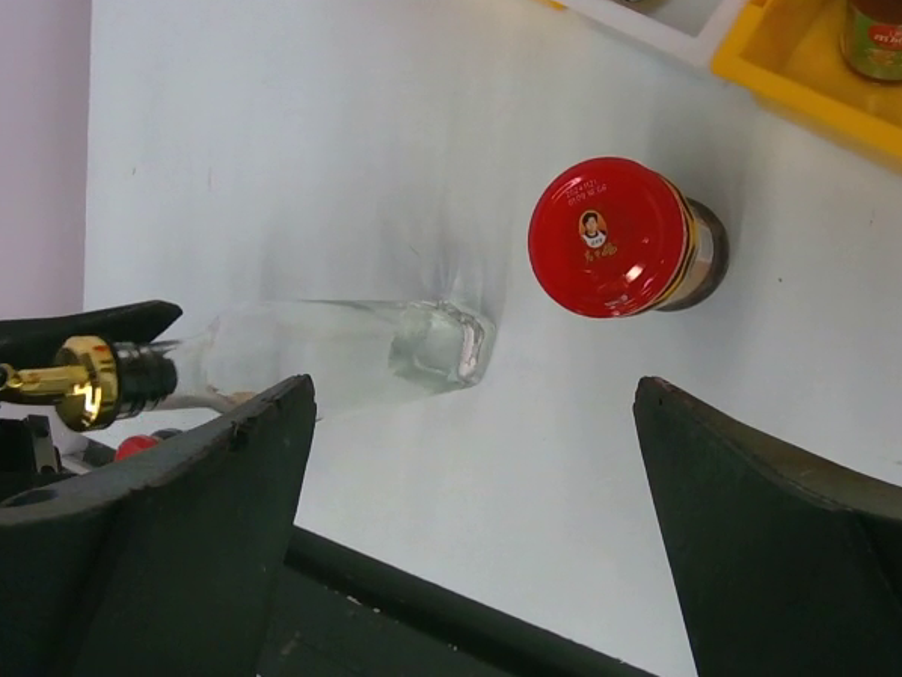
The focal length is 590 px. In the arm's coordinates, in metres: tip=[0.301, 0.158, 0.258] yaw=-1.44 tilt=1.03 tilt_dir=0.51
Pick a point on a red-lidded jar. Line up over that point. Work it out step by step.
Red-lidded jar: at (620, 246)
Spot straight below the gripper: (692, 357)
Error right in the image ~ 0.004 m
Error up in the image ~ 0.048 m
Image right, in the arm's axes = (cos(yaw), sin(yaw)) = (cos(-1.44), sin(-1.44)) = (0.130, -0.991)
Image up, in the arm's axes = (-sin(yaw), cos(yaw)) = (0.991, 0.130)
Move = error right * image right + error up * image up = 0.004 * (0.130, -0.991) + 0.048 * (0.991, 0.130) = (0.048, 0.002) m
Target = tip + move = (0.301, 0.158) + (0.048, 0.002) = (0.349, 0.160) m
Distance to move = sqrt(0.048**2 + 0.002**2) = 0.048 m
Lined up to begin with (within 0.02 m)? 0.048 >= 0.02, so no
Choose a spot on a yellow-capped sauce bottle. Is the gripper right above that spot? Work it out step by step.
Yellow-capped sauce bottle: at (899, 32)
Spot straight below the gripper: (692, 357)
Error right in the image ~ 0.101 m
Error up in the image ~ 0.133 m
Image right, in the arm's axes = (cos(yaw), sin(yaw)) = (cos(-1.44), sin(-1.44)) = (0.130, -0.991)
Image up, in the arm's axes = (-sin(yaw), cos(yaw)) = (0.991, 0.130)
Move = error right * image right + error up * image up = 0.101 * (0.130, -0.991) + 0.133 * (0.991, 0.130) = (0.145, -0.083) m
Target = tip + move = (0.301, 0.158) + (0.145, -0.083) = (0.446, 0.075) m
Distance to move = sqrt(0.145**2 + (-0.083)**2) = 0.167 m
Lined up (within 0.02 m)? 0.167 >= 0.02, so no
